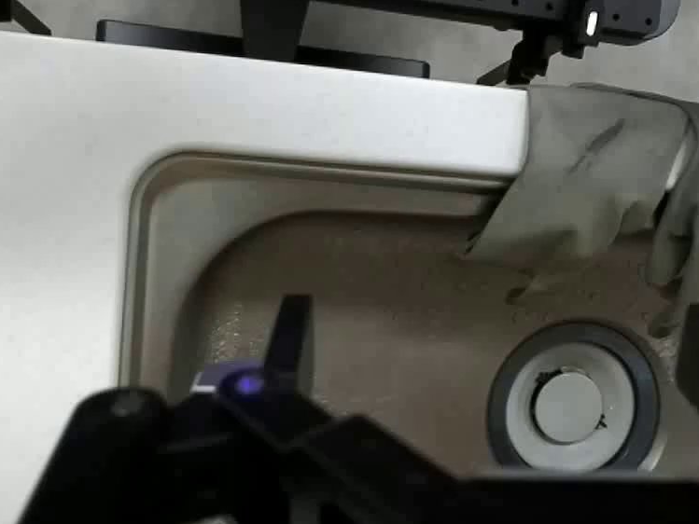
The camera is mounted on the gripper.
Q: Order pixel <396, 265> and pixel <191, 25> by distance to the camera: which is closest?
A: pixel <396, 265>
Q: Pixel <74, 216> is how far from pixel <44, 141>?
A: about 47 mm
Q: Which is farther out, pixel <177, 379> or pixel <494, 485>?
A: pixel <177, 379>
Q: what depth is pixel <550, 95> at
A: about 436 mm
Q: How long would a straight line from pixel <177, 379> to pixel <494, 485> be?
A: about 396 mm
